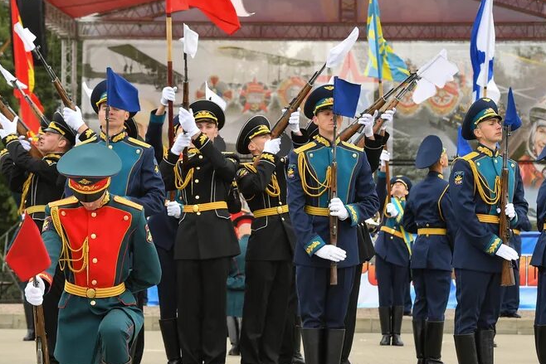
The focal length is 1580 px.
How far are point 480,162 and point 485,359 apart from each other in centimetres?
144

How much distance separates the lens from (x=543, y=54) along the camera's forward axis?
30.0 meters

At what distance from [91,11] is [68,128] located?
17531mm

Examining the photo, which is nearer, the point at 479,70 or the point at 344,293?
the point at 344,293

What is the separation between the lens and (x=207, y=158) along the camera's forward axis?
11.6 metres

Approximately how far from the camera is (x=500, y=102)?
30.2 meters

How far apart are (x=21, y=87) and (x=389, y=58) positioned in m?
12.1

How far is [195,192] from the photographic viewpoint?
1210cm

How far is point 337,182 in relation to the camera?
444 inches

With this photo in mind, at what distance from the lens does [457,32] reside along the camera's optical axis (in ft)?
97.9

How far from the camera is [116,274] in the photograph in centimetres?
846

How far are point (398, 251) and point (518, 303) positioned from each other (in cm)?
373

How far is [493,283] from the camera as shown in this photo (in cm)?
1154

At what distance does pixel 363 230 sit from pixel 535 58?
18.3 metres

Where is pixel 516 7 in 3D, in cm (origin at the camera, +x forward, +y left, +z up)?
(2946, -450, 323)

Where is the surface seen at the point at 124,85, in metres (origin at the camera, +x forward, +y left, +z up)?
(10.84, 1.02, 0.66)

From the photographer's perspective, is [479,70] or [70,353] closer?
[70,353]

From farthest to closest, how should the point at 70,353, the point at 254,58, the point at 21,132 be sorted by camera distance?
the point at 254,58 → the point at 21,132 → the point at 70,353

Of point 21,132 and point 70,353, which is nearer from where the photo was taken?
point 70,353

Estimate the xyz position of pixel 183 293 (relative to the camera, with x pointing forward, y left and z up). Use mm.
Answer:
(12120, 683, -852)

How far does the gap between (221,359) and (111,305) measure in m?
3.79

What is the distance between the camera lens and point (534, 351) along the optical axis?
17419mm

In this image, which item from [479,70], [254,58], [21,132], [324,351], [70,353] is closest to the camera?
[70,353]
